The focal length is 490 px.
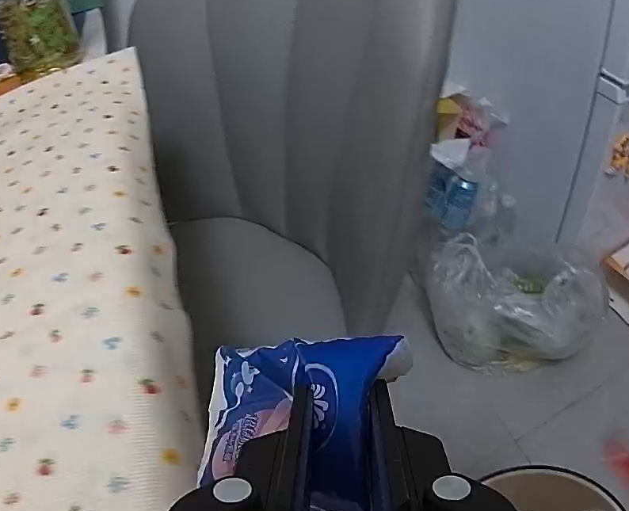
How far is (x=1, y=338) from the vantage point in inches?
7.96

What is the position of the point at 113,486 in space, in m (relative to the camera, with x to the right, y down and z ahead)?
(-0.073, 0.081, 0.149)

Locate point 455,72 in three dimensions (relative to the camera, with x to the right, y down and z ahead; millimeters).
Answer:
(337, -445, 1087)

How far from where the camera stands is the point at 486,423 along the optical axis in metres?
0.89

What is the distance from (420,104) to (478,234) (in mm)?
698

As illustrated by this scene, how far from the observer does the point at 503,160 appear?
41.54 inches

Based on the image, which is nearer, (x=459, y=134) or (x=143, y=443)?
(x=143, y=443)

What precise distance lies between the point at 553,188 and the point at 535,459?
21.94 inches

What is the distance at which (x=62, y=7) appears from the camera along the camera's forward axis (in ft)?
1.47

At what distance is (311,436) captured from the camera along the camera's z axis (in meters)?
0.10

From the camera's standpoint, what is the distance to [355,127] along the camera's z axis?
0.48 meters

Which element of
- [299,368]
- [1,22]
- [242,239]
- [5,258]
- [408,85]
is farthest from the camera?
[242,239]

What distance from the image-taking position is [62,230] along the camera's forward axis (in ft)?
0.84

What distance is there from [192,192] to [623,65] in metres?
0.73

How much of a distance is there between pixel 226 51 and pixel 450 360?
30.02 inches

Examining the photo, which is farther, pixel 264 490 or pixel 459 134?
pixel 459 134

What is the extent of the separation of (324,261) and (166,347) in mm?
427

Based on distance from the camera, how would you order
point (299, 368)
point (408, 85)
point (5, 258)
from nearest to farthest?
point (299, 368) → point (5, 258) → point (408, 85)

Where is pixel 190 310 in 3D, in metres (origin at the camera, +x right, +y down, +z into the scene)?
(-0.156, 0.068, 0.598)

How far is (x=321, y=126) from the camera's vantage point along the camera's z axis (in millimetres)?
542

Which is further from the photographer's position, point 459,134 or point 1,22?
point 459,134

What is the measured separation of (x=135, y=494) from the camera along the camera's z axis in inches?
5.83

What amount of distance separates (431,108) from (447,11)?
0.282ft
